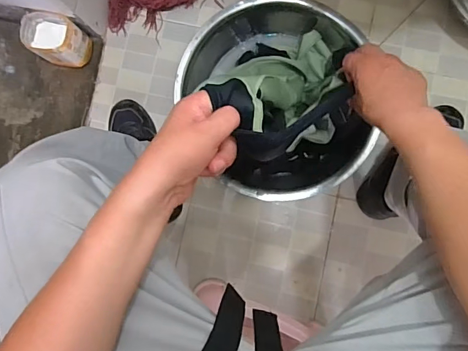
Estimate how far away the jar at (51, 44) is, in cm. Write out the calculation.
Endpoints: (19, 26), (92, 50)
Actual size ≈ 16.1 cm
Size in pixels = √((92 - 19)² + (50 - 26)²) = 77 px
Focal length ≈ 410 px
Depth = focal length × actual size / size in pixels = 410 × 16.1 / 77 = 85.7 cm
